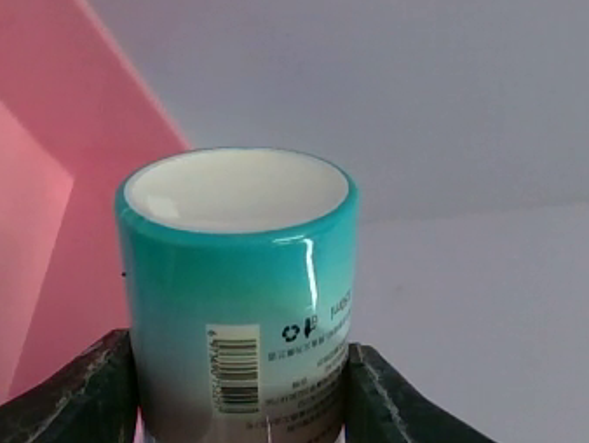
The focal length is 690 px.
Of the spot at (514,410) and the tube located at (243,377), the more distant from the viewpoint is the spot at (514,410).
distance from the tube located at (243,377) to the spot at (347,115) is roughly 12 inches
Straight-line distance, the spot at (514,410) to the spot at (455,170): 8 inches.
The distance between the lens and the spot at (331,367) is 5 inches.
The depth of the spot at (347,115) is 16 inches.
